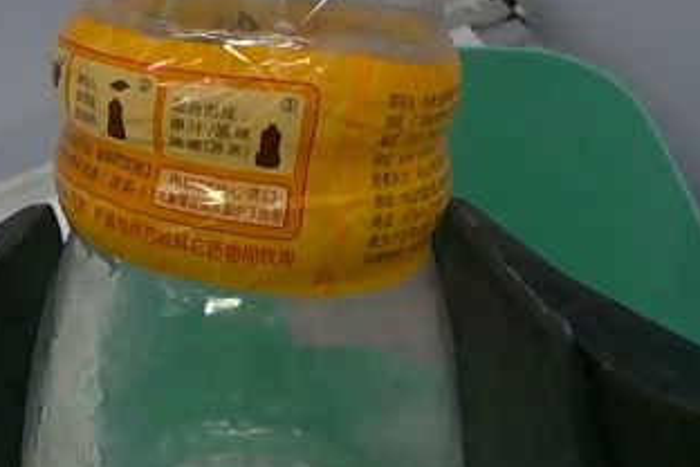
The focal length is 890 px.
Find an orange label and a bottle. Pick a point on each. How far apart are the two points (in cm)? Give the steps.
Orange label: at (220, 162), depth ≈ 11.1 cm
Bottle: at (245, 465), depth ≈ 11.6 cm
Gap in the image plane ≈ 4.0 cm
Depth gap = 11.6 - 11.1 = 0.5 cm
Distance = sqrt(gap in the image plane^2 + depth gap^2) = sqrt(4.0^2 + 0.5^2) = 4.0 cm
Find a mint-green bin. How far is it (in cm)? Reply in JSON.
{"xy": [559, 156], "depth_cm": 37.4}
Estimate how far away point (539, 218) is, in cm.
40.3
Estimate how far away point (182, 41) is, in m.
0.112
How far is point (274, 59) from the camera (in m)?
0.109
